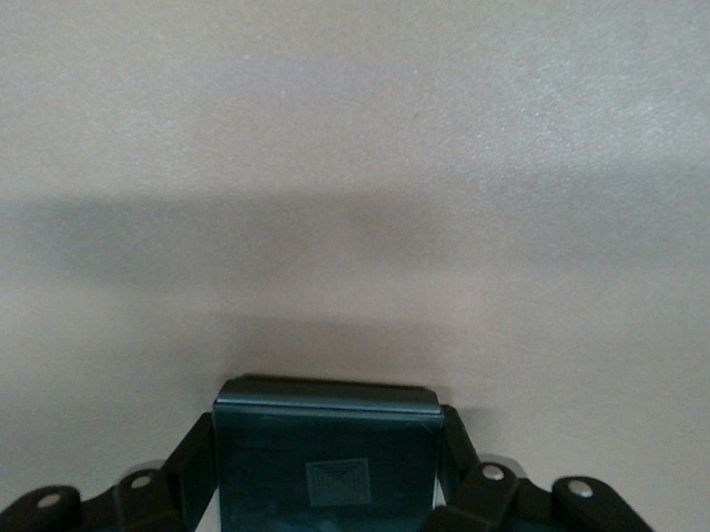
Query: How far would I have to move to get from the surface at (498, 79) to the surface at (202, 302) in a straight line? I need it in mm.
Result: 114 mm
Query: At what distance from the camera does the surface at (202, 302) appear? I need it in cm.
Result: It's 14.2 cm away.
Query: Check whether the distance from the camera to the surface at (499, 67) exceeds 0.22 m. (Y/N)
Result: N
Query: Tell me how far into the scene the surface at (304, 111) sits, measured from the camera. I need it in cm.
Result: It's 12.8 cm away.
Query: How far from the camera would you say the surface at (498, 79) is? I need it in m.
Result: It's roughly 0.123 m from the lens.
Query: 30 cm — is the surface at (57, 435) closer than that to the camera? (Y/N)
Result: Y
